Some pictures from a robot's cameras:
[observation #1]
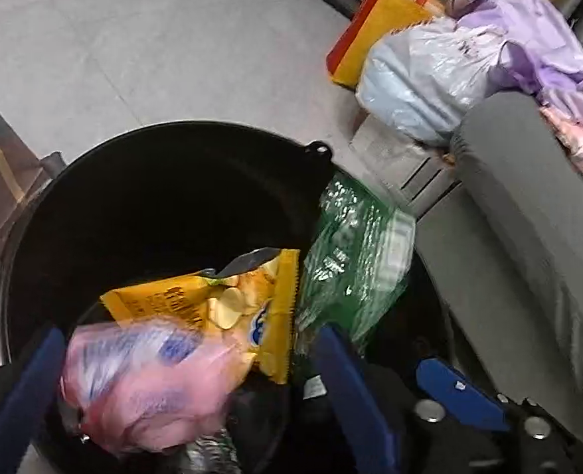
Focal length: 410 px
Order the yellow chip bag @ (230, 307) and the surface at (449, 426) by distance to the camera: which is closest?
surface at (449, 426)

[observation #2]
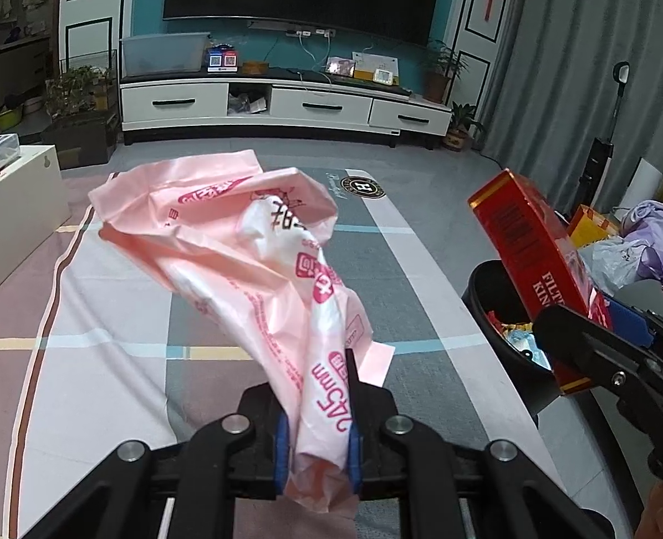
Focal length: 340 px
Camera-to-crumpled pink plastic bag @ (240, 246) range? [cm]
9.9

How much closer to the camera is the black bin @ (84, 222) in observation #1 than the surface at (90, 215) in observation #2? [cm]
22.3

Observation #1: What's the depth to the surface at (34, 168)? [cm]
48.7

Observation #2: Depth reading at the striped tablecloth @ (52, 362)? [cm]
23.4

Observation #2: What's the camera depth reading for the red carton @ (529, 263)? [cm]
11.3

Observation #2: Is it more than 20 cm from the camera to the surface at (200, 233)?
no

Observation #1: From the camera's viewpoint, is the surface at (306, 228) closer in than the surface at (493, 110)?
yes

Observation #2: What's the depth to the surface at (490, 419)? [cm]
28.4

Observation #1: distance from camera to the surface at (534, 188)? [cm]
49.6

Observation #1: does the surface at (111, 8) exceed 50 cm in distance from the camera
yes

